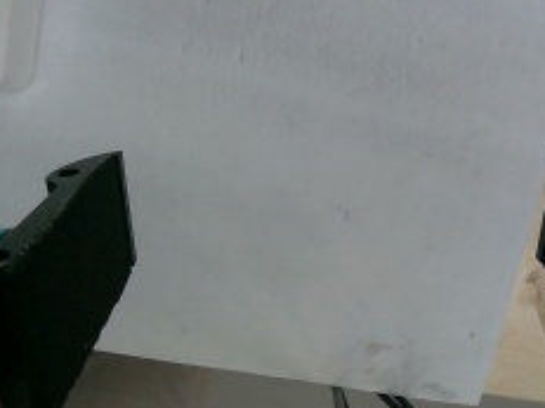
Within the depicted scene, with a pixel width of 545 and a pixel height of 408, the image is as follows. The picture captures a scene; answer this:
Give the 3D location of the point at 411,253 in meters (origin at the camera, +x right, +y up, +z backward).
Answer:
(0.076, -0.027, -0.278)

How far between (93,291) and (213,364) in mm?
217

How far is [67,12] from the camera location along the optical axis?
0.25 meters

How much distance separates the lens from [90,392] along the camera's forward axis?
0.43 meters

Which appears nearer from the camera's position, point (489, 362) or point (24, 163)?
point (24, 163)

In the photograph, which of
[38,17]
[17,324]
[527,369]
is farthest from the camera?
[527,369]

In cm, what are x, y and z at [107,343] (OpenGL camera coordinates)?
(-9.0, -7.5, -28.5)

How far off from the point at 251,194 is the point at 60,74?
113 mm

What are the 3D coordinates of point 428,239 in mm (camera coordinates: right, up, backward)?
(84, -19, -277)

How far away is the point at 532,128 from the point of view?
26.6cm

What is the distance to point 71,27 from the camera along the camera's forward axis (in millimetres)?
252

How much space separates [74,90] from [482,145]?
0.21m

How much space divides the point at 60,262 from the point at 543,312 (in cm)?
30.8

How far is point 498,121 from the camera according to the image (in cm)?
26.5

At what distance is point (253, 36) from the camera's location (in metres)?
0.25

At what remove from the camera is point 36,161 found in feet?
0.87

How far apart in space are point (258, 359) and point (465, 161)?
0.16m

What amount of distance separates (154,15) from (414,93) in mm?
137

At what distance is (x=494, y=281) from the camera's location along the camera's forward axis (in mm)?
282

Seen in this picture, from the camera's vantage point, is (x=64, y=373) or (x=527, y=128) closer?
(x=64, y=373)

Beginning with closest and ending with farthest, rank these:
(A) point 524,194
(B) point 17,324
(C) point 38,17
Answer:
(B) point 17,324
(C) point 38,17
(A) point 524,194

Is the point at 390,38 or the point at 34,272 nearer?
the point at 34,272

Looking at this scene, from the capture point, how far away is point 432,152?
10.53 inches
